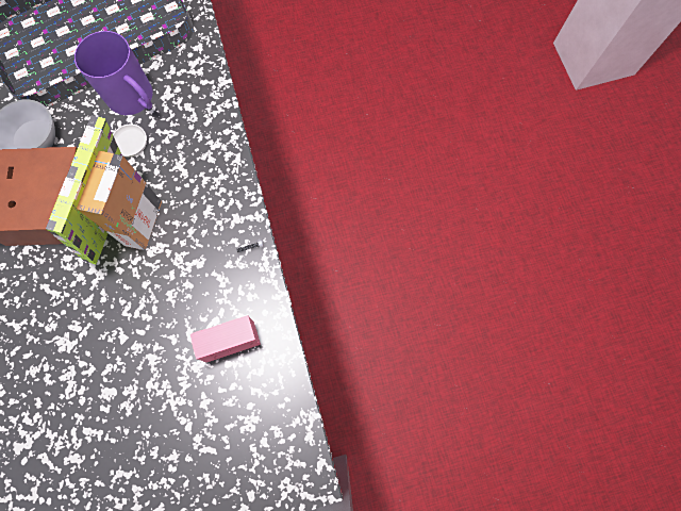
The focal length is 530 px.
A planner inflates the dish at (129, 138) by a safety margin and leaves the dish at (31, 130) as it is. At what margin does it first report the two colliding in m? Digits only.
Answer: 0.10
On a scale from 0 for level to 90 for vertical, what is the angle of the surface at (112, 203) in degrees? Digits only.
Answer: 90
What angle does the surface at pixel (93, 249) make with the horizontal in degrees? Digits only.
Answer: 78
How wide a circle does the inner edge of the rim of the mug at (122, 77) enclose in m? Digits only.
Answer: 0.09
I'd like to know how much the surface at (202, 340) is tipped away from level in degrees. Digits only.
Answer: 0
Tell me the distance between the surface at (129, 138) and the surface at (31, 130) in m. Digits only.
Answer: 0.18
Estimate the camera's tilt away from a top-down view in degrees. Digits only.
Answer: 17
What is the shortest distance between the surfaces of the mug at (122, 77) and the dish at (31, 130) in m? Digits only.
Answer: 0.09
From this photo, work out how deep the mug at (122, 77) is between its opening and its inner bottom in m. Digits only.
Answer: 0.11
